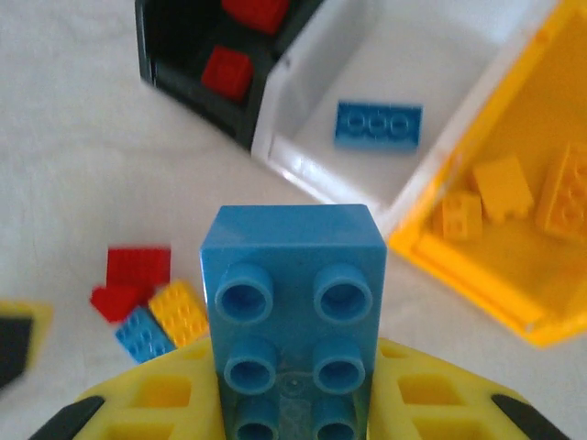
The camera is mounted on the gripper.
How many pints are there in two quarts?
There are four pints in two quarts.
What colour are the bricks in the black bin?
The bricks in the black bin are red.
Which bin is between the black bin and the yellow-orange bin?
The white bin is between the black bin and the yellow-orange bin.
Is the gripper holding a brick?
Yes, the gripper is holding a brick.
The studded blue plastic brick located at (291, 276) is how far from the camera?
0.064 m.
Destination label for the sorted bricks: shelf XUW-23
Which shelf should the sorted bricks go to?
The sorted bricks should go to shelf XUW-23.
